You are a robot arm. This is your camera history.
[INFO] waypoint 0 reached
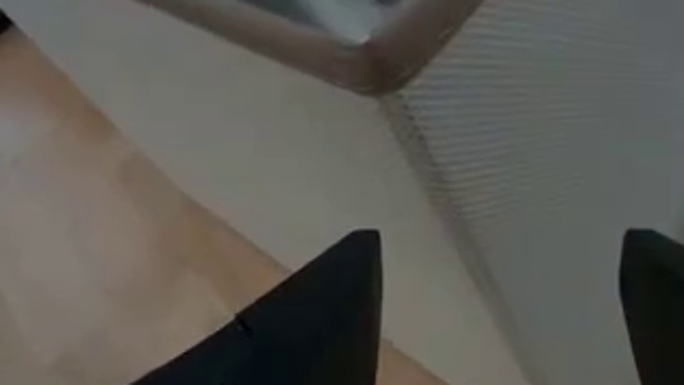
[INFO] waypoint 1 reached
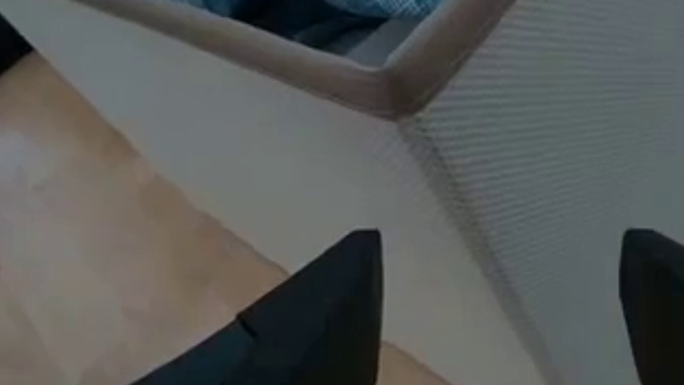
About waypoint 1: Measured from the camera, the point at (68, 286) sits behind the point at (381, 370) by 128 mm.
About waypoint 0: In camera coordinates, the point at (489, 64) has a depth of 114 mm.
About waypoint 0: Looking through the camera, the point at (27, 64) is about 607 mm away.
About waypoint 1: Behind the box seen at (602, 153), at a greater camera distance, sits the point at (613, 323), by 36 mm.
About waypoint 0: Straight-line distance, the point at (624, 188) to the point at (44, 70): 530 mm.
